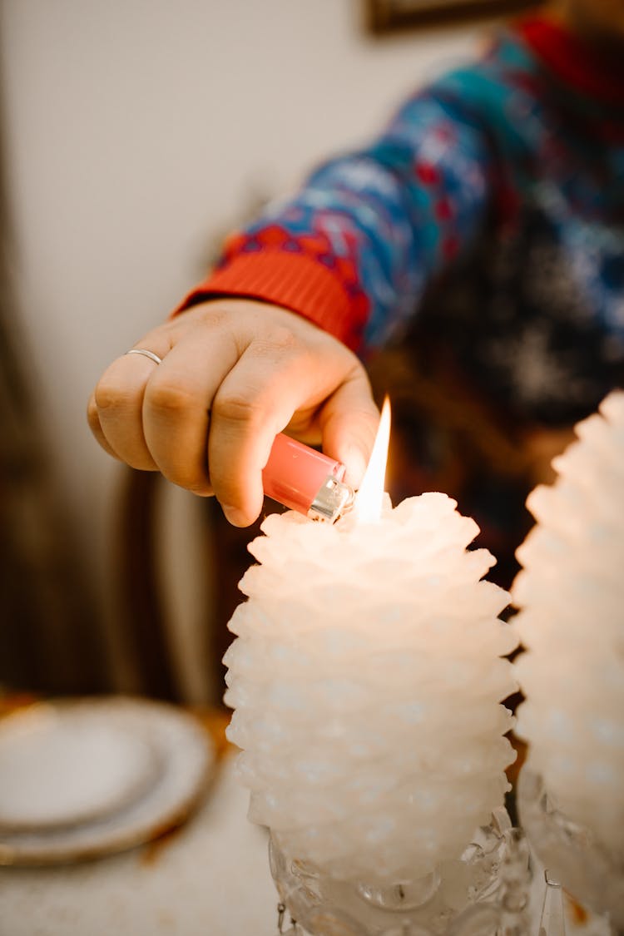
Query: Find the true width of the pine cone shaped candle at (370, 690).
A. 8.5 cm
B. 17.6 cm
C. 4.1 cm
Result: A
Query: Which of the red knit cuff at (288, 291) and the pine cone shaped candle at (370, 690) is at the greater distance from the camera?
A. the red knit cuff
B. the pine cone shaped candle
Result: A
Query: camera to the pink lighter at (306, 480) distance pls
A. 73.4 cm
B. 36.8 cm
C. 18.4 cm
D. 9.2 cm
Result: B
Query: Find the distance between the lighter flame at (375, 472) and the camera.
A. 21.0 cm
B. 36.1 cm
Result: B
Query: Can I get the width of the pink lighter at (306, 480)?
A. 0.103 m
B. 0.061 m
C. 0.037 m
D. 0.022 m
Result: D
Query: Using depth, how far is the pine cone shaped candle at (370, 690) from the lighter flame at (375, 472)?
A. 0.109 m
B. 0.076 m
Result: B
